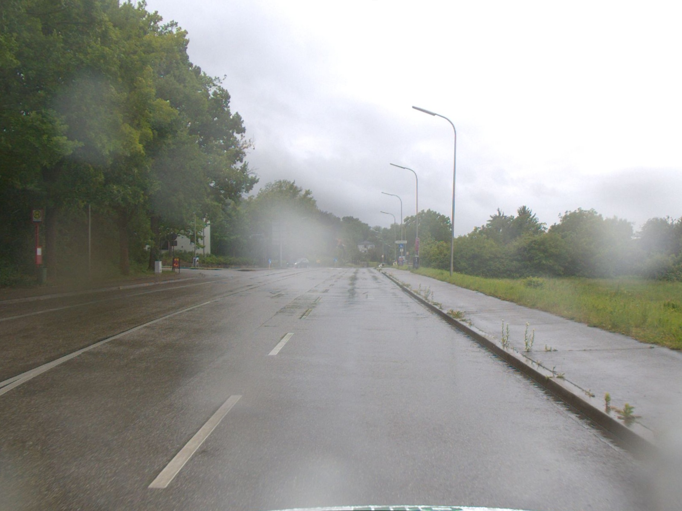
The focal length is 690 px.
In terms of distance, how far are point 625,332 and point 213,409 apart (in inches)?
310

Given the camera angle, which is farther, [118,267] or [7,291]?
[118,267]

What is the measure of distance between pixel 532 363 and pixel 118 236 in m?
41.6

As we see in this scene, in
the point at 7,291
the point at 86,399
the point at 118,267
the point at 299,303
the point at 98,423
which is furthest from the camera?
the point at 118,267

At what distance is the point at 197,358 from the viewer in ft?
32.7

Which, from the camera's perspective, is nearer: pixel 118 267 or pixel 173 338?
pixel 173 338

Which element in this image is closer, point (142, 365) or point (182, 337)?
point (142, 365)

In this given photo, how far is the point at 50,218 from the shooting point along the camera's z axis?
3374cm

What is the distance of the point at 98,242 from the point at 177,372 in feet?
130

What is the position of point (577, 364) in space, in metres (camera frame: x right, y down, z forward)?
(3.06, 1.34, 8.80)

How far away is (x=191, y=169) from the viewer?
40891mm

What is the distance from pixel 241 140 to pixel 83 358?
1876 inches

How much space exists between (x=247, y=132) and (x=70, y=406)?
49.9 meters

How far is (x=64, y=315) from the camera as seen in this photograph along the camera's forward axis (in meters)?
17.1

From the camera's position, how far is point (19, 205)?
3493 cm

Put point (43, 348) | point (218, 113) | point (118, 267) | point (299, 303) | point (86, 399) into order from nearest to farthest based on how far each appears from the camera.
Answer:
point (86, 399) → point (43, 348) → point (299, 303) → point (118, 267) → point (218, 113)

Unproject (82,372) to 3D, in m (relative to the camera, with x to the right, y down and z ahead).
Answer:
(-3.25, 1.41, 8.82)

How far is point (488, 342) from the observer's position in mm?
11872

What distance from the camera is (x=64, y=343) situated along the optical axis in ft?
38.6

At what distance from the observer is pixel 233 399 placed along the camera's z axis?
7.20 m

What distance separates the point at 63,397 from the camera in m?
7.34

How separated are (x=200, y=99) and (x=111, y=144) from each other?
20.6 meters

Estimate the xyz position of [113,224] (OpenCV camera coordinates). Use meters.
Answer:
(-16.12, -2.08, 49.55)
